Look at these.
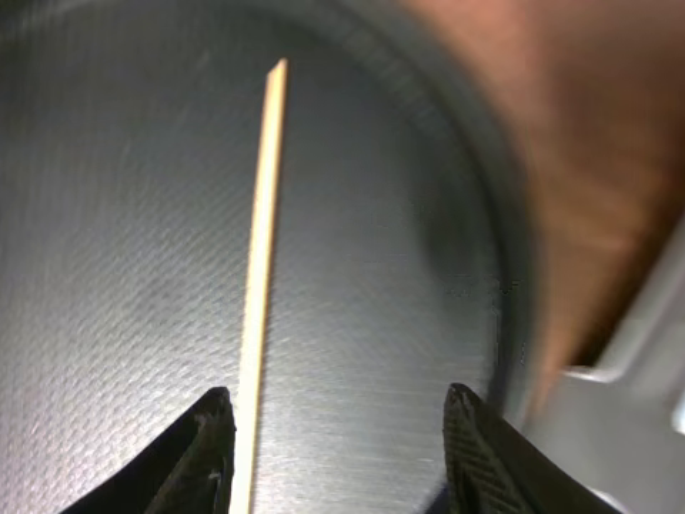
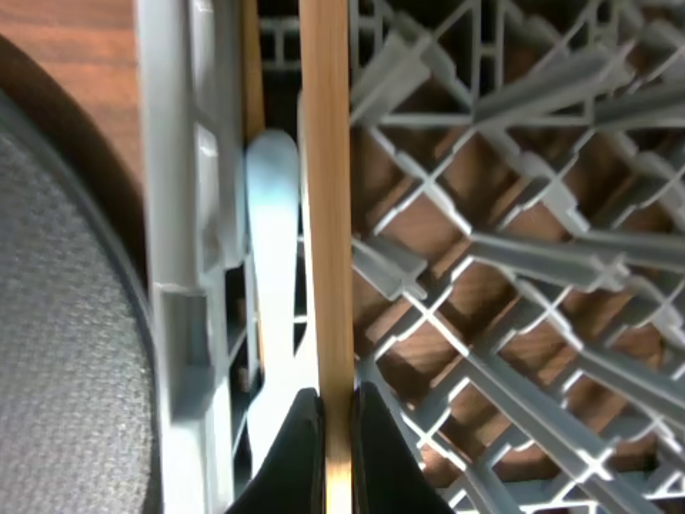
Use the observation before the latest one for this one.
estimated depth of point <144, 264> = 23.1 cm
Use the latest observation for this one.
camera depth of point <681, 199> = 20.0 cm
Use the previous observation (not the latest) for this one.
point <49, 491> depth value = 23.2 cm
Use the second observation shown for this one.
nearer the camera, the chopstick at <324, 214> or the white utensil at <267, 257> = the chopstick
